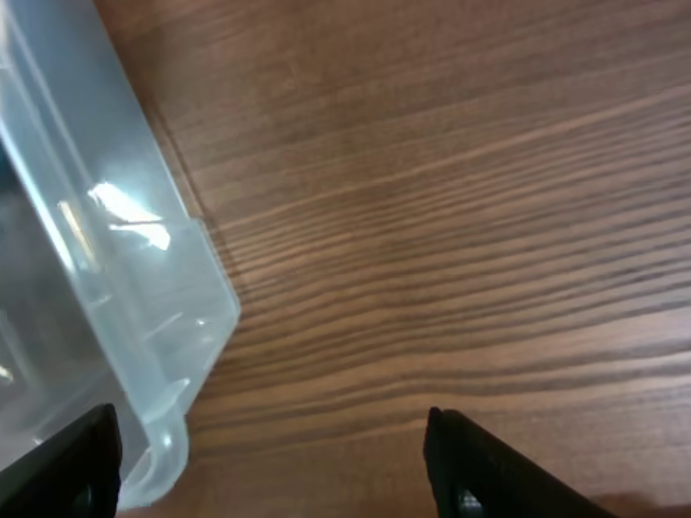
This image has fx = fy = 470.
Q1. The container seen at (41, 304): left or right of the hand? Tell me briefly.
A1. To grasp the container seen at (41, 304), the jaws have to slide left.

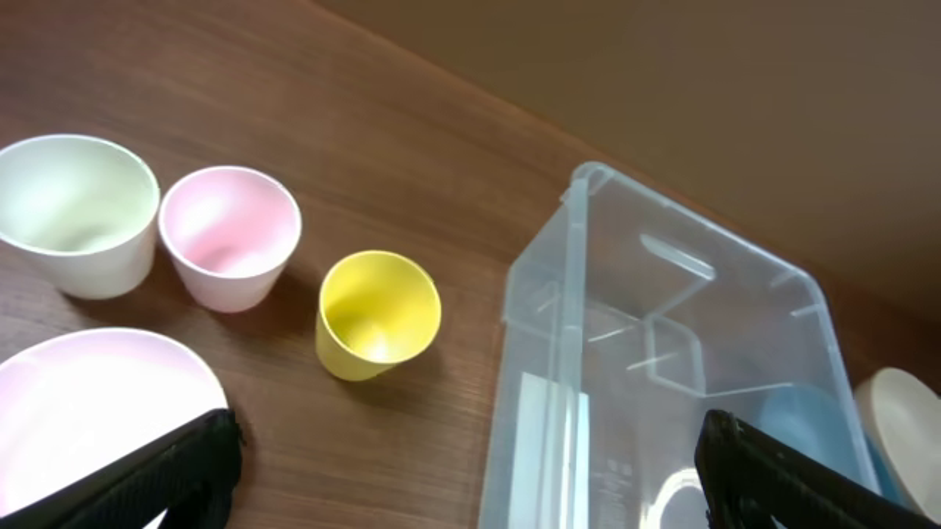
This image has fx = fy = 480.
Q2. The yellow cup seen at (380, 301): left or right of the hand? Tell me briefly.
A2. To grasp the yellow cup seen at (380, 301), the jaws have to slide left.

